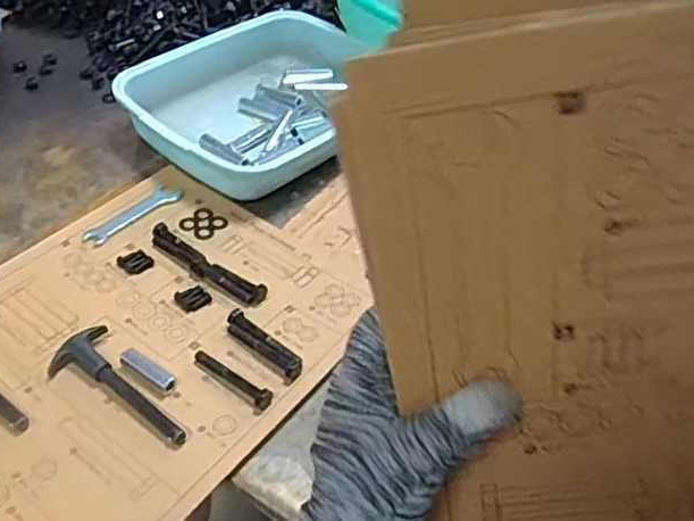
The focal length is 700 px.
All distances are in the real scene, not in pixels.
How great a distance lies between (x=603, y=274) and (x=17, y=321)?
0.498 m

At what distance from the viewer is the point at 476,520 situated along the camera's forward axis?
336 mm

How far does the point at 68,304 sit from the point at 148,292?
69mm

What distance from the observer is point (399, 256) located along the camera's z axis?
24.7 cm

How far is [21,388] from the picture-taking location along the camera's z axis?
0.536m

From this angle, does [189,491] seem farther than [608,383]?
Yes

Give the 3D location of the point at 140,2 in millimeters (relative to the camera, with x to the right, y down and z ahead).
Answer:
(-297, -370, 988)

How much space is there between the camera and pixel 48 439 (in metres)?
0.504

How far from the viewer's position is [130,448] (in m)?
0.506

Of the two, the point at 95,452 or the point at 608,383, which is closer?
the point at 608,383

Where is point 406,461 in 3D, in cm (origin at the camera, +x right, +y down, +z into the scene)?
(2.3, 8.0, 27.9)

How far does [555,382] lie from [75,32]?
3.058 ft

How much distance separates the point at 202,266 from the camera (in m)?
0.645

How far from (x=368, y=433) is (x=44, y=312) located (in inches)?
16.00

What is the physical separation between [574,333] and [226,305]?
0.396 m

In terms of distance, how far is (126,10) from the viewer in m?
0.978

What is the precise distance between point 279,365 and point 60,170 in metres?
0.360

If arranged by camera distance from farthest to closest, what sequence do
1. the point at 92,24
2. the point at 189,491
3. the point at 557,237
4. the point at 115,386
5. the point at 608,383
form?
1. the point at 92,24
2. the point at 115,386
3. the point at 189,491
4. the point at 608,383
5. the point at 557,237

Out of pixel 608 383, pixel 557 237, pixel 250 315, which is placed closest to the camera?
pixel 557 237

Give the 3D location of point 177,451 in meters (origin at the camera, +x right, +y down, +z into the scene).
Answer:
(-0.125, 0.140, 0.508)

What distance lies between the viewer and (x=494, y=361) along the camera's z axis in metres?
0.278

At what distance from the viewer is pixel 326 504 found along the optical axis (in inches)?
11.51

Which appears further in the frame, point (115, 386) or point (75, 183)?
point (75, 183)
